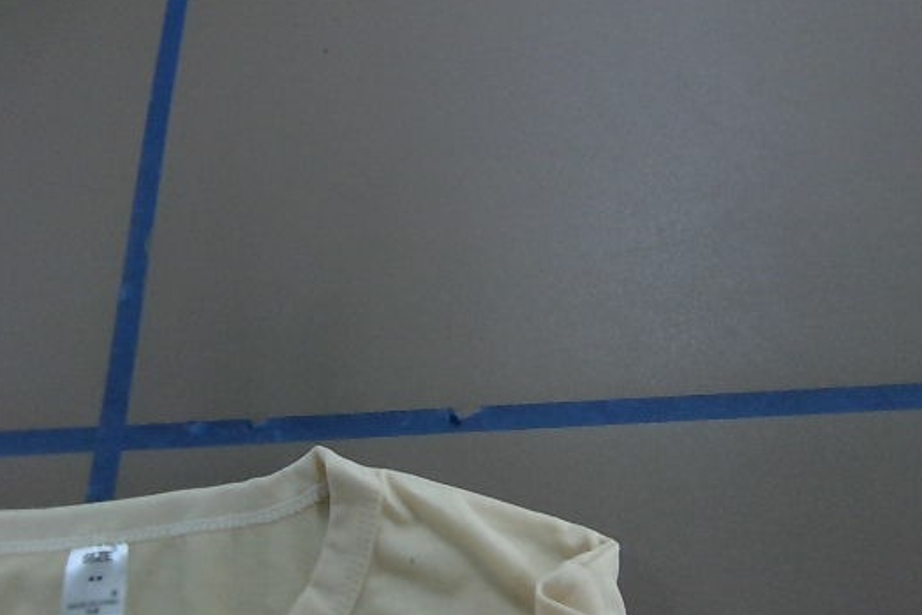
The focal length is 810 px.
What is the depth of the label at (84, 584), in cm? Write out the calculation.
Physical size ≈ 2.0 cm
Edges: (63, 583), (123, 586)
Size in pixels = √((123 - 63)² + (586 - 583)²) = 60 px
Distance = focal length × physical size / size in pixels = 810 × 2.0 / 60 = 27.0 cm
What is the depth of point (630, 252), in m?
0.33
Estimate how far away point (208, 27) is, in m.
0.39
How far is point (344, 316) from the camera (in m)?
0.32
